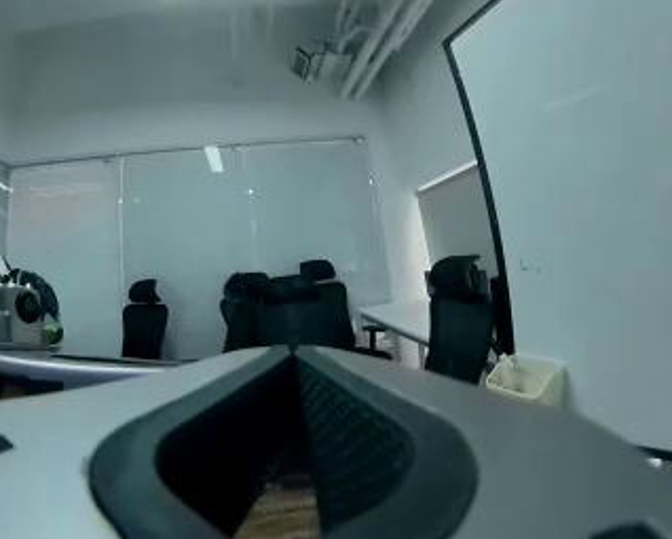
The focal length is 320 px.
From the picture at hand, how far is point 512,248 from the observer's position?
618 millimetres

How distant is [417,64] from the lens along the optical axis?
7.285ft

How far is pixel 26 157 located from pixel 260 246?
7.631 feet

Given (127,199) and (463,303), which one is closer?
(463,303)

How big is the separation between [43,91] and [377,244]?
348.7 centimetres

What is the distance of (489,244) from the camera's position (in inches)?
84.69

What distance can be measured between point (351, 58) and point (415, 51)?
1.830 feet

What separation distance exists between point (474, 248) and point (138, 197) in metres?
2.663

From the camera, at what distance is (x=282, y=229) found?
2.619 metres

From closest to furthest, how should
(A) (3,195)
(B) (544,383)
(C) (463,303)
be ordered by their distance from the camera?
1. (B) (544,383)
2. (C) (463,303)
3. (A) (3,195)

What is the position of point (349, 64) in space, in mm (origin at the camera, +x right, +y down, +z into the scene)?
(168, -1780, 2447)

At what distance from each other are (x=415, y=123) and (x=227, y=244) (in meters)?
1.871

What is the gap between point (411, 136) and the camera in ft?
8.535

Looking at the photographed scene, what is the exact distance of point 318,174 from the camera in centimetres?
269.3

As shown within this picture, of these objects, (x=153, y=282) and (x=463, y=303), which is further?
(x=153, y=282)

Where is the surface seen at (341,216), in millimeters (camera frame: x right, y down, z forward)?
(51, -453, 2759)

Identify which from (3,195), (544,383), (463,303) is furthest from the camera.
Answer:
(3,195)

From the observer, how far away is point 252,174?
8.313 feet

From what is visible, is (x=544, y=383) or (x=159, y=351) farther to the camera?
(x=159, y=351)

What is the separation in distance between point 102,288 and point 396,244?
8.339 ft

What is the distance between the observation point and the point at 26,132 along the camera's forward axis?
6.266 ft

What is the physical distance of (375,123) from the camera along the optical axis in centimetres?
283.1

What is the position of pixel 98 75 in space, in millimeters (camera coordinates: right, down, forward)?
(-2177, -1713, 2073)
